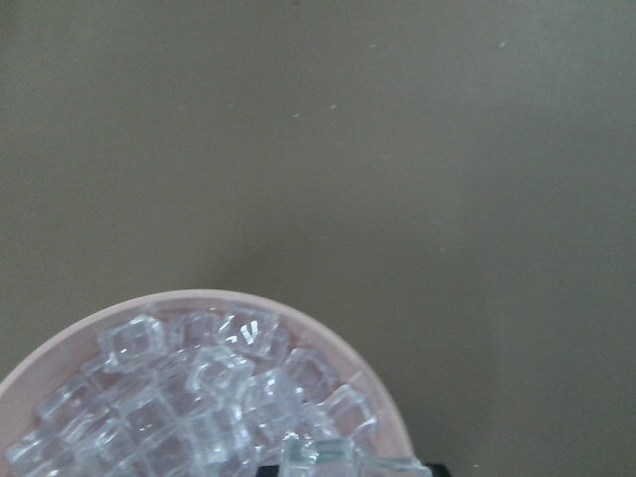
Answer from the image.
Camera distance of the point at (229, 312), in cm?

Close to 21.4 cm.

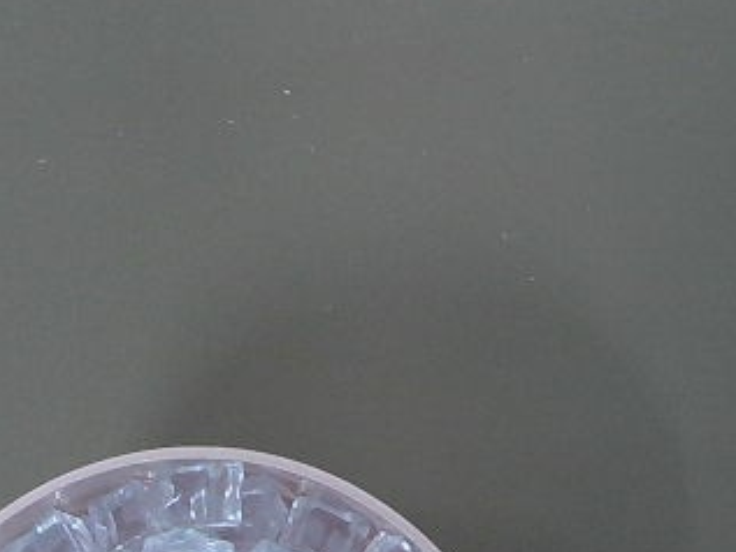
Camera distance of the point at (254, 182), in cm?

Close to 42.6 cm.

